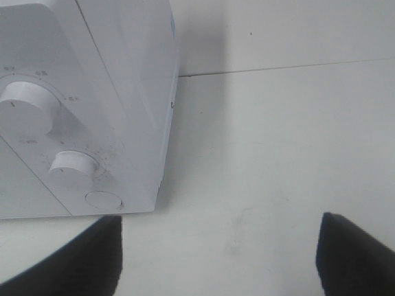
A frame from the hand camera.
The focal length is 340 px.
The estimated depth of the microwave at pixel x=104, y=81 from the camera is 10.0 inches.
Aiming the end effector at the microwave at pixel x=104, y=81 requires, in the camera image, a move up.
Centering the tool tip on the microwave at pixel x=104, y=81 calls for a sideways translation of 3.2 inches left.
